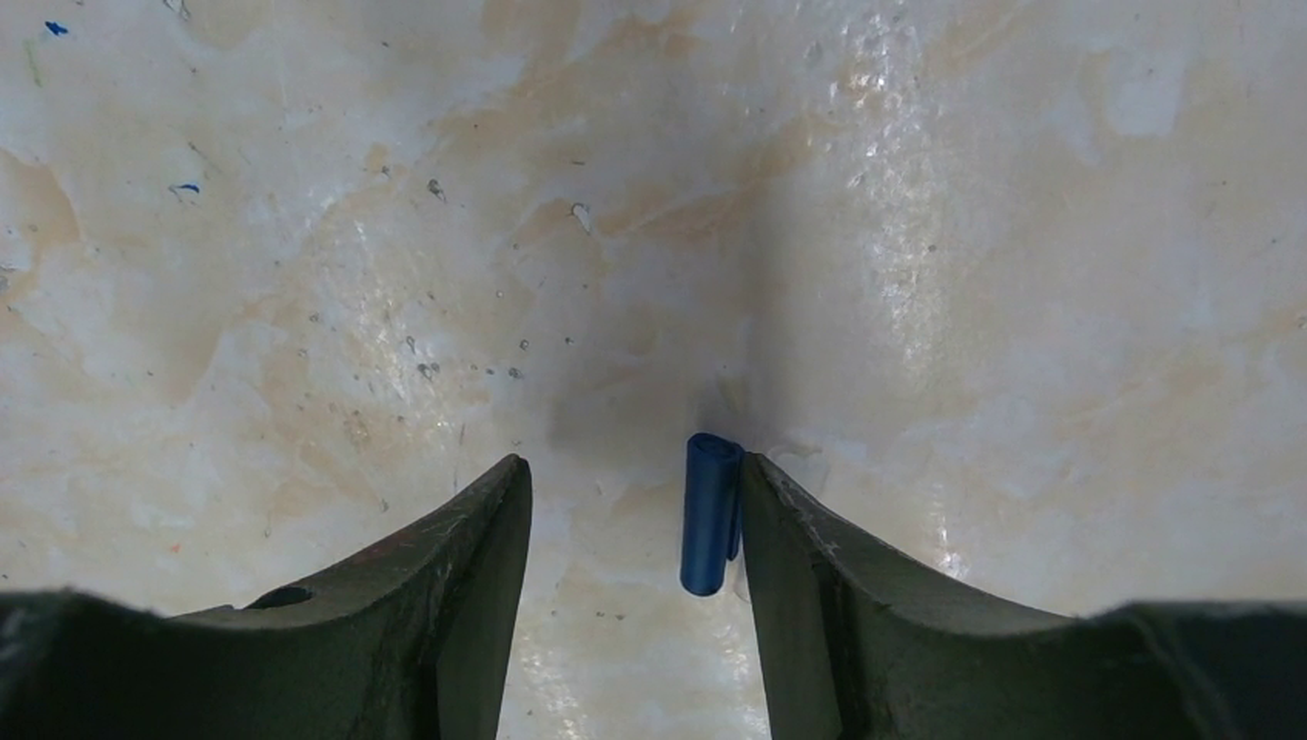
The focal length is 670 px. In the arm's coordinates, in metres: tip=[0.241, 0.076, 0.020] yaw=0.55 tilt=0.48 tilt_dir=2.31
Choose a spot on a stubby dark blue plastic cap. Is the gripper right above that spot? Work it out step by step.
Stubby dark blue plastic cap: at (714, 455)
Going straight down, the gripper lands at: (640, 446)
Gap right in the picture: about 0.017 m
Gap up in the picture: about 0.003 m
Picture right, in the arm's axes = (cos(yaw), sin(yaw)) = (cos(0.55), sin(0.55)) = (0.853, 0.523)
Picture up, in the arm's axes = (-sin(yaw), cos(yaw)) = (-0.523, 0.853)
Move = gap right * picture right + gap up * picture up = 0.017 * (0.853, 0.523) + 0.003 * (-0.523, 0.853) = (0.013, 0.011) m
New position = tip + move = (0.241, 0.076) + (0.013, 0.011) = (0.254, 0.087) m
Length of the move = sqrt(0.013^2 + 0.011^2) = 0.017 m
Lined up (within 0.02 m)? 0.017 < 0.02, so yes
